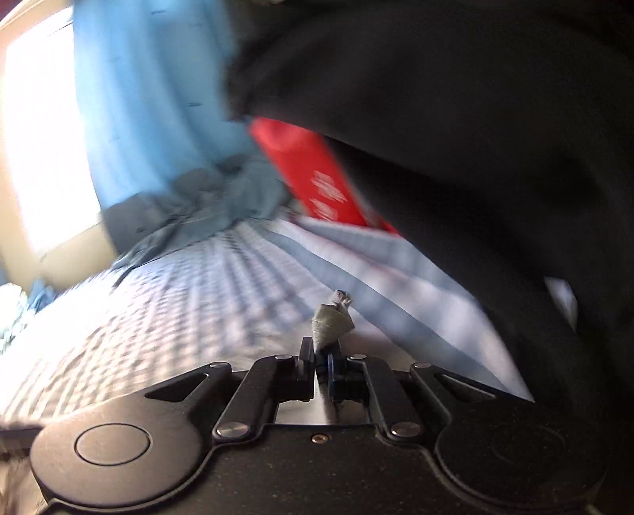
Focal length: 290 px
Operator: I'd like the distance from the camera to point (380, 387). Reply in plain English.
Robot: Approximately 7.6 cm.
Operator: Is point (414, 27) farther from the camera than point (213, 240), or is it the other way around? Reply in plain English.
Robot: Point (213, 240) sits farther back.
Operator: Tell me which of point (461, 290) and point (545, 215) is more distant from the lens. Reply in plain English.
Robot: That's point (461, 290).
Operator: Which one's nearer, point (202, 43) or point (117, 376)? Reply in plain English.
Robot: Point (117, 376) is the nearer one.
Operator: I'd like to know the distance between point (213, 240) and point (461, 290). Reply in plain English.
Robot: I'd say 77.9 cm.
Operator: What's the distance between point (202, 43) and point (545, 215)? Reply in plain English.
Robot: That's roughly 161.6 cm.
